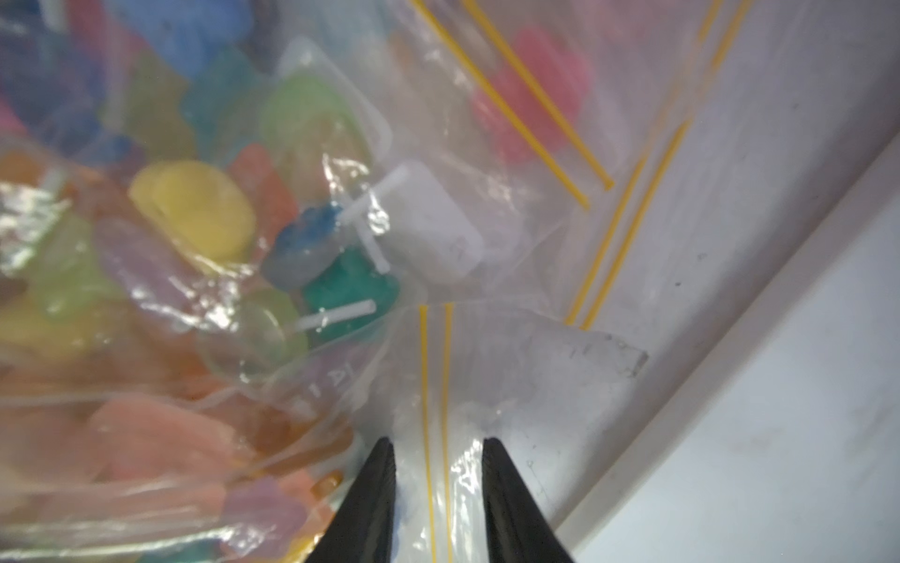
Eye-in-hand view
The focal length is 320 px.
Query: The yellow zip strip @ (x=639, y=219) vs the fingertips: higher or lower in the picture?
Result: The yellow zip strip @ (x=639, y=219) is higher in the picture.
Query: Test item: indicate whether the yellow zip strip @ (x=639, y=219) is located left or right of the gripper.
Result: Pretty sure it's right.
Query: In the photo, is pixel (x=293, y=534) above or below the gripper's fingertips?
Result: Pixel (x=293, y=534) appears below the gripper's fingertips in the photo.
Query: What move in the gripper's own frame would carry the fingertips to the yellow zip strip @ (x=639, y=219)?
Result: Shift 50 mm right, 64 mm up and 16 mm forward.
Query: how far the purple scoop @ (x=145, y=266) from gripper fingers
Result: 84 mm in a straight line.
